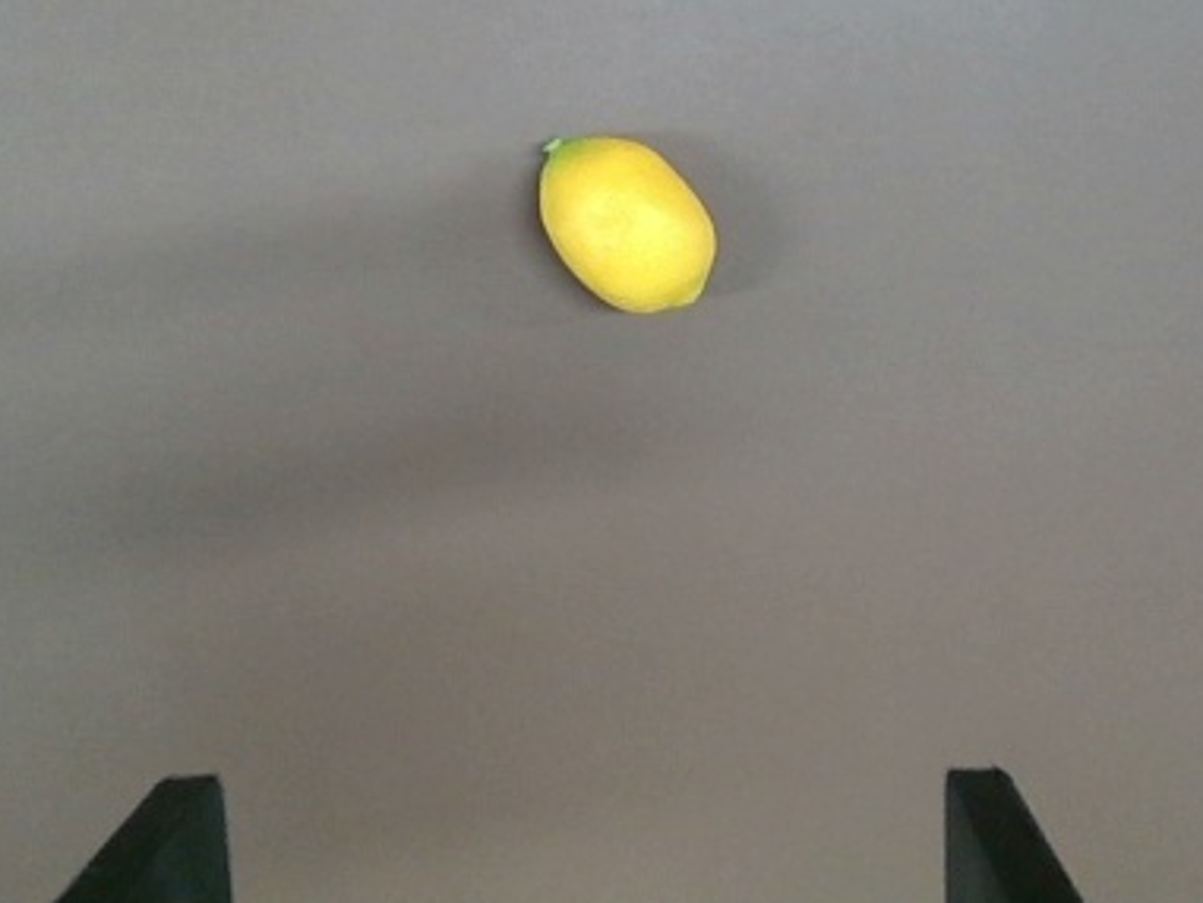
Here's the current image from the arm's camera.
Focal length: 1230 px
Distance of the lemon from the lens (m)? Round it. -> 0.53 metres.
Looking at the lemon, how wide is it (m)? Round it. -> About 0.07 metres across.
